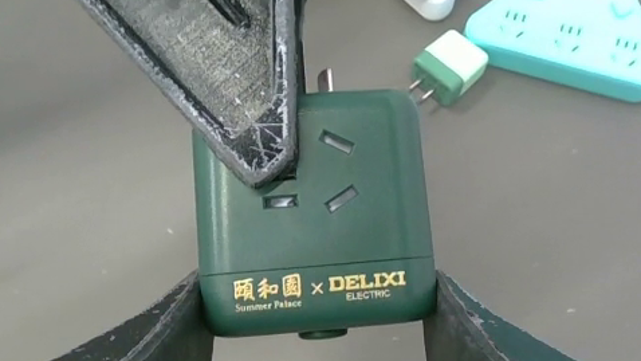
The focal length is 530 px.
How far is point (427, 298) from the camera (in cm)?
13.0
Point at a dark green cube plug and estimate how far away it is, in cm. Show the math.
Position in the image: (319, 251)
Edge pixels: (299, 103), (324, 335)
Size in the image = √((324 − 299)² + (335 − 103)²) = 233 px
True size ≈ 5.8 cm
Distance from the camera = focal length × true size ÷ size in the image = 530 × 5.8 ÷ 233 = 13.2 cm
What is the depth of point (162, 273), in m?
0.361
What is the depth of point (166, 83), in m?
0.118
